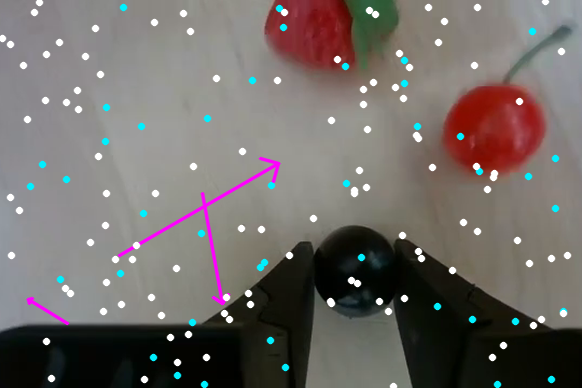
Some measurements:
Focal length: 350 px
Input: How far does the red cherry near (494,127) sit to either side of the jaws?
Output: 1.2 inches to the right
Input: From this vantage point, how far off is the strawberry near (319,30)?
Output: 3.5 inches
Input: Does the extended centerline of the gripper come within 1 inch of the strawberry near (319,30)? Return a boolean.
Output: false
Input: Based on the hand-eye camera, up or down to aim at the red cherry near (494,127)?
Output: up
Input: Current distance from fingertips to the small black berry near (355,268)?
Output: 0.9 inches
